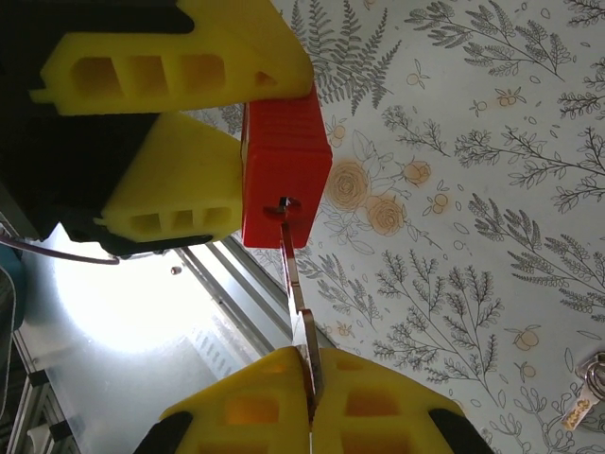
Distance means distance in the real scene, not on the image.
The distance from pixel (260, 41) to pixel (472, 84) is 0.194 m.
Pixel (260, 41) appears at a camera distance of 0.090 m.
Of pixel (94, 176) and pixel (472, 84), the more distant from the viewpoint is pixel (472, 84).
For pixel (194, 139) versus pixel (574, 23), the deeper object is pixel (574, 23).
